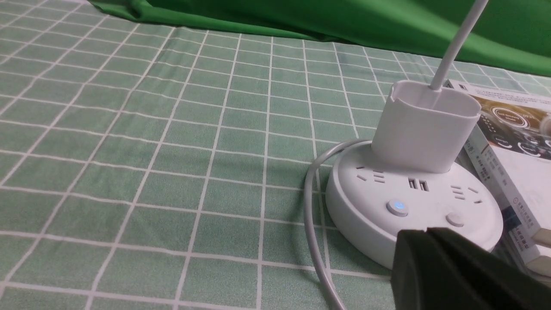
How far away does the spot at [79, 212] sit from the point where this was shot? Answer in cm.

Approximately 28.6cm

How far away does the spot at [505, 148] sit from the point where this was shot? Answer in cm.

Approximately 36.8cm

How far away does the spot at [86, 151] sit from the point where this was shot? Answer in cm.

Approximately 33.9cm

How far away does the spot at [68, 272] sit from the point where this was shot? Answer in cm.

Approximately 24.7cm

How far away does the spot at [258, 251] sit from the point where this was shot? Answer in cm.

Approximately 27.9cm

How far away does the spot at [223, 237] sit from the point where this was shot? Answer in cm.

Approximately 28.5cm

